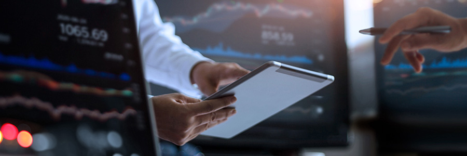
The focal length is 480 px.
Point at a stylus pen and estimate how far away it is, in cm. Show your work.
Position in the image: (409, 30)
Endpoints: (358, 31), (450, 29)
Size in the image = sqrt((450 - 358)^2 + (31 - 29)^2) = 92 px
Physical size ≈ 15.0 cm
Distance from the camera = focal length * physical size / size in the image = 480 * 15.0 / 92 = 78.3 cm
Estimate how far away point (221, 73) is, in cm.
78.6
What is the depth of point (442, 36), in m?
0.816
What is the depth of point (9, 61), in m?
0.440
